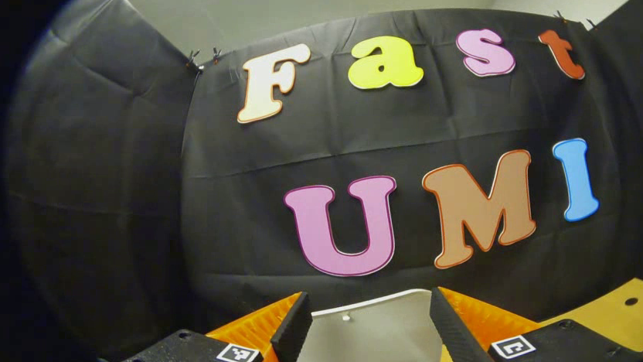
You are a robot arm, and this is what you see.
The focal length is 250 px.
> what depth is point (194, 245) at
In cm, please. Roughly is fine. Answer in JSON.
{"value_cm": 71}
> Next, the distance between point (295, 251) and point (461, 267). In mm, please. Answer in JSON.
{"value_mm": 461}
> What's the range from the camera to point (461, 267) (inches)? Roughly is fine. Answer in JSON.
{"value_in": 21}
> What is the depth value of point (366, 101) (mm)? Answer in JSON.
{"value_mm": 647}
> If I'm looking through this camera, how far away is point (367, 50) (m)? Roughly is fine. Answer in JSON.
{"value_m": 0.68}
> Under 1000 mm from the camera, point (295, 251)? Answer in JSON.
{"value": true}
